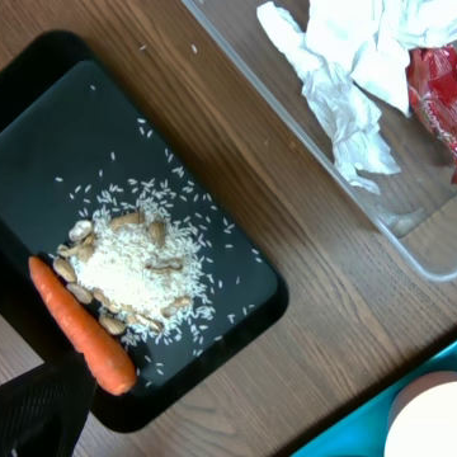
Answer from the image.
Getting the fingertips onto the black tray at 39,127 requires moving 0.20 m to the left, 0.00 m up and 0.26 m forward.
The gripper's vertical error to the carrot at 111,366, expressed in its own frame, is 0.17 m down.
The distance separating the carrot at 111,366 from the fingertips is 0.28 m.
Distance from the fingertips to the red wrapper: 0.27 m.
